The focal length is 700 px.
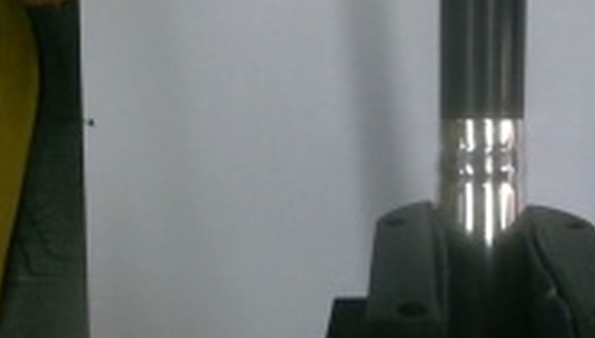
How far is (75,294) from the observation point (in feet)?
0.873

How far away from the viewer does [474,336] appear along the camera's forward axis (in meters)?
0.083

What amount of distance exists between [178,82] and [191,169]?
2.4 centimetres

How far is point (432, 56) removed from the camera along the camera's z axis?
0.594 ft

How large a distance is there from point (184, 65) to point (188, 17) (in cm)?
1.3

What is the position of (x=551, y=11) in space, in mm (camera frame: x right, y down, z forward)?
(66, -41, 176)

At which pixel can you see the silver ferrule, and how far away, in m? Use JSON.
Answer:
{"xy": [477, 169], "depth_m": 0.077}

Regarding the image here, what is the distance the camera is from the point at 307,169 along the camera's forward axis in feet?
0.602

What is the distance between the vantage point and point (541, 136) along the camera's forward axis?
171 mm

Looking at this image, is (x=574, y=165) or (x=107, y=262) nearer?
(x=574, y=165)

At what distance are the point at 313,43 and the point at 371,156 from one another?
0.112 ft

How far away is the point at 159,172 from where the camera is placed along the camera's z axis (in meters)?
0.192

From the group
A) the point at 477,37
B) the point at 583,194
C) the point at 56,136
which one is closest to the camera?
the point at 477,37

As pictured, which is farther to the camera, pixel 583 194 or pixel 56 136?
pixel 56 136

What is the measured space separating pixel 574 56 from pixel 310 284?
0.293 ft

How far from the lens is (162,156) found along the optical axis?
7.59 inches

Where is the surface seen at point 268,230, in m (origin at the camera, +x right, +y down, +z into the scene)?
(-0.007, 0.016, 0.183)

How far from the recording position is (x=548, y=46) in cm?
17.4
